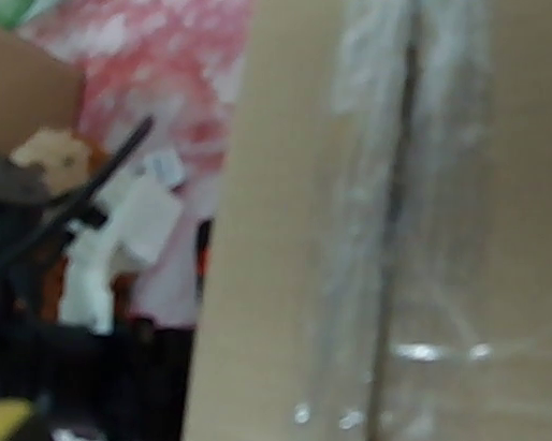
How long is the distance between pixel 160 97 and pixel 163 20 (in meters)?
0.074

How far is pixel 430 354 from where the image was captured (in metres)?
0.168

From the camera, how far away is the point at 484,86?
0.571ft

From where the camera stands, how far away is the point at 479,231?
0.548ft

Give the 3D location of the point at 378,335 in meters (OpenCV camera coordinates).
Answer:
(0.025, 0.029, 0.177)

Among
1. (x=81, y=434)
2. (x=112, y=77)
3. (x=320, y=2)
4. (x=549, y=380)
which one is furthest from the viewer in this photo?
(x=112, y=77)

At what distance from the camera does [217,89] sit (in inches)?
19.68

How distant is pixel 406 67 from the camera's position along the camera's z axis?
19.0cm

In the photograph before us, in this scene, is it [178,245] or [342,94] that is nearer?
[342,94]

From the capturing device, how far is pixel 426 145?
18.1 centimetres

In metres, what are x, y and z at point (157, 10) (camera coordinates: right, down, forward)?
(-0.103, -0.174, 0.580)

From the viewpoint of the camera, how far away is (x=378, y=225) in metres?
0.184

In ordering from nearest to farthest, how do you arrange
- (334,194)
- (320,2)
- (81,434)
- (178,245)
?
(334,194)
(320,2)
(81,434)
(178,245)

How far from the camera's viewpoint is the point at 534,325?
153 millimetres

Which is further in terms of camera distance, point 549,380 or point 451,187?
point 451,187

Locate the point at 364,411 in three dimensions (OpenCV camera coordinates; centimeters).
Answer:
(2.1, 4.9, 17.5)

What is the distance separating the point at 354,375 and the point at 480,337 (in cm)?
3.5

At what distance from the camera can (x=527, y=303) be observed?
6.12 inches

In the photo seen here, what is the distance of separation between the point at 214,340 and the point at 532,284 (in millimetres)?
99

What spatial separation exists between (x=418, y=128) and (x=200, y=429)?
4.34 inches

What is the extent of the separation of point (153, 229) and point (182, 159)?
0.437 ft

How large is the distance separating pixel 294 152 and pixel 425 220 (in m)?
0.050

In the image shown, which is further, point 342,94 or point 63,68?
point 63,68
